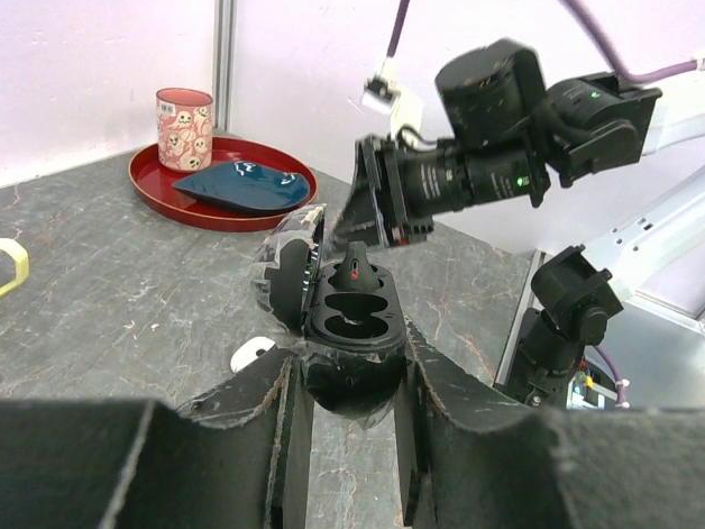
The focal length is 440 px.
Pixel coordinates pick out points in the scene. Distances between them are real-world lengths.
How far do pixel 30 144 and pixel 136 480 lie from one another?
0.810 meters

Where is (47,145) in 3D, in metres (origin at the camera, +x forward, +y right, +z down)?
(0.688, -0.474, -0.185)

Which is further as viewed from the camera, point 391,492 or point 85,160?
point 85,160

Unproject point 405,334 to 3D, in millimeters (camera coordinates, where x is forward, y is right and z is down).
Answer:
(110, 13, 17)

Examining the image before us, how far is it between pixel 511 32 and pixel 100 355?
0.712m

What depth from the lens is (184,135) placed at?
711 mm

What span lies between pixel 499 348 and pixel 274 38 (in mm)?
709

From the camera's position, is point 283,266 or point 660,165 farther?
point 660,165

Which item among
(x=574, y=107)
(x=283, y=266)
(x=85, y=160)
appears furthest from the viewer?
(x=85, y=160)

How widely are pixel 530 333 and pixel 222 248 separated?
0.420 meters

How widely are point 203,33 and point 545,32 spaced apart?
2.055 feet

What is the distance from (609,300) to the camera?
454 millimetres

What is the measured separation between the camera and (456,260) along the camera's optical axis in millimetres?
722

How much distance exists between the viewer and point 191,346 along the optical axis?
465 millimetres

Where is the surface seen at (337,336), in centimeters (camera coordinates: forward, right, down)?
(10.2, -0.3, 1.7)

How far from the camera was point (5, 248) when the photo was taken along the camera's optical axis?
1.259 ft

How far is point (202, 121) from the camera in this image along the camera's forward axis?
0.715 meters

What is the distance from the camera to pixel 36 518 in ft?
0.097

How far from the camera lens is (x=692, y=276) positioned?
2.311ft

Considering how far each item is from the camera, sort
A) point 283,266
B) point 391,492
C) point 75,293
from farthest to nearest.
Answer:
point 75,293, point 391,492, point 283,266

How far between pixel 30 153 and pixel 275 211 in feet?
1.250

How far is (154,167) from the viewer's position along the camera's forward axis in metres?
0.746

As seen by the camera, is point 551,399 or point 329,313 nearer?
point 329,313
